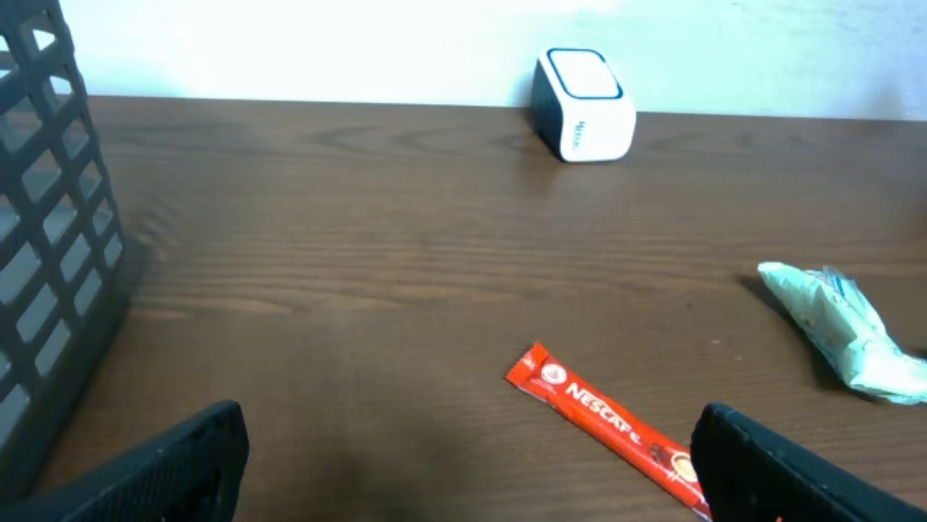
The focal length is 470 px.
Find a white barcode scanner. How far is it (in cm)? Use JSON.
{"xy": [584, 110], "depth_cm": 48.3}
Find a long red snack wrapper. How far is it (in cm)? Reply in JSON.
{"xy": [542, 377], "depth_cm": 28.1}
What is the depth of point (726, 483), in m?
0.084
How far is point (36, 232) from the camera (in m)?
0.193
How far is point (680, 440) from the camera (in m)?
0.269
